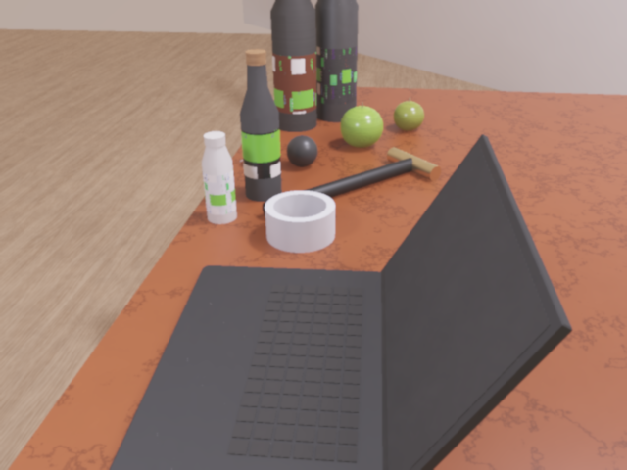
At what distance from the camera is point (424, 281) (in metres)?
0.63

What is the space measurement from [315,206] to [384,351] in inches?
12.54

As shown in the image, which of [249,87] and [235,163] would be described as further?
[235,163]

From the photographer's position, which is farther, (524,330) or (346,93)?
(346,93)

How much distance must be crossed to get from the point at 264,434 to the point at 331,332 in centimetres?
15.8

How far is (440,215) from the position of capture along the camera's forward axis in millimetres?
683

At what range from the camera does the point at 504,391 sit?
0.42 metres

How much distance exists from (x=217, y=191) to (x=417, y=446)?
0.53m

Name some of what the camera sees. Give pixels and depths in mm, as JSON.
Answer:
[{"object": "laptop", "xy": [357, 348], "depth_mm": 656}, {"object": "bottle", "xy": [218, 179], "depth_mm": 895}]

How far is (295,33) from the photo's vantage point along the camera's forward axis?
1.18 meters

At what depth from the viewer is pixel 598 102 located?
1.43 metres

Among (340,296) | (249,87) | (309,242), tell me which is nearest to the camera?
(340,296)

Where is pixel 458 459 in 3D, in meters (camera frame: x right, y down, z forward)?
(0.126, 0.196, 0.541)

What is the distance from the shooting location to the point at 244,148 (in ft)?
3.16

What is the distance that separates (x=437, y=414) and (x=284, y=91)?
2.918 feet

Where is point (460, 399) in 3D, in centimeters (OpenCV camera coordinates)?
(10.9, 12.1, 45.5)

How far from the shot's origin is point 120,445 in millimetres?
546

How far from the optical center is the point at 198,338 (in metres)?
0.67
